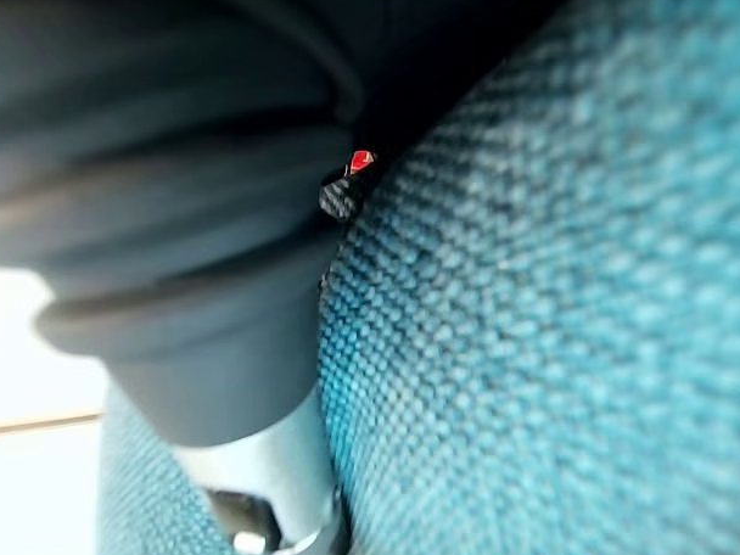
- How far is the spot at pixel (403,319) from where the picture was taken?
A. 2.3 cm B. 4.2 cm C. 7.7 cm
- C. 7.7 cm
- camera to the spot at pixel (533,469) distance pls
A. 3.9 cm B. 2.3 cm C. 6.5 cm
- C. 6.5 cm
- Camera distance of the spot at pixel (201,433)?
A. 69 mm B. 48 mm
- A. 69 mm
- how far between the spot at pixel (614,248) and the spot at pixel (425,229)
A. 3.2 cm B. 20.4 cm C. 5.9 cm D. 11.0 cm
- A. 3.2 cm
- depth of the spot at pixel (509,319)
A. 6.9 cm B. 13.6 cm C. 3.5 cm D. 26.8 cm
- A. 6.9 cm
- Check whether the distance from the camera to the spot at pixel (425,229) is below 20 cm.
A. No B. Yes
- B. Yes
